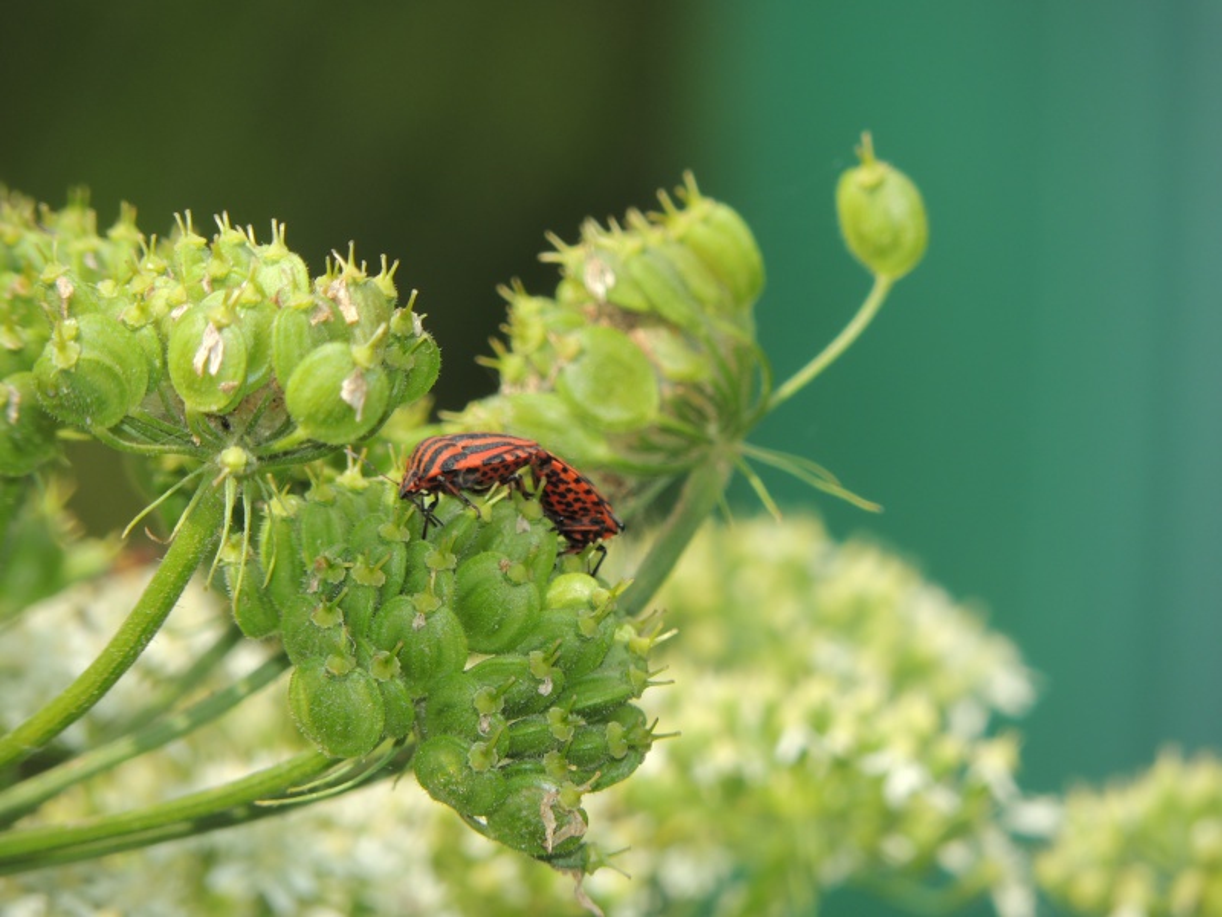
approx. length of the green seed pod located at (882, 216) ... 1.2 cm.
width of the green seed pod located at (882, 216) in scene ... 0.7 cm.
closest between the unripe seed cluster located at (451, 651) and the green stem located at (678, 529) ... The unripe seed cluster.
